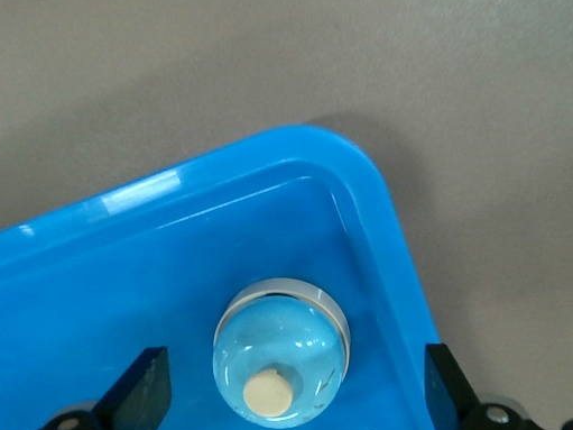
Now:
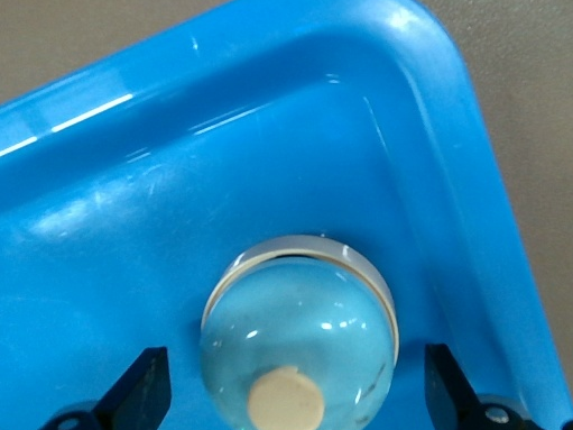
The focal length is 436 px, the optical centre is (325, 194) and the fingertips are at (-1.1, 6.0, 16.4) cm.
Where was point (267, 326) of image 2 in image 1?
[258, 343]
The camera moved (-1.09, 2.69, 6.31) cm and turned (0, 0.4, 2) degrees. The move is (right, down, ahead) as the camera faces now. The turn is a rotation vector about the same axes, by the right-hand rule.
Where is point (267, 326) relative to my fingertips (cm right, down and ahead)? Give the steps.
Same point in image 1: (258, 343)
Lens distortion: small
Without the rotation = (258, 343) rotated by (0, -0.4, -2) degrees = (260, 345)
Shift in y = 345 − 326 = 19 px
Pixels from centre = 345 − 194 = 151 px
Depth = (focal length × move down − pixels from centre × move ahead) ÷ shift = (436 × 2.69 − 151 × 6.31) ÷ 19 = (1172.84 − 952.81) ÷ 19 = 220.03 ÷ 19 = 11.6 cm
Right of the camera = (x − centre x) × depth ÷ focal length = (267 − 325) × 11.6 ÷ 436 = -1.5 cm
Down from the camera = (y − centre y) × depth ÷ focal length = (326 − 194) × 11.6 ÷ 436 = 3.5 cm
Offset = (right, down, depth) − fingertips = (-1.5, 3.5, 11.6) − (-1.1, 6.0, 16.4) = (-0.4, -2.5, -4.8) cm
Is that point where the fingertips would close? no
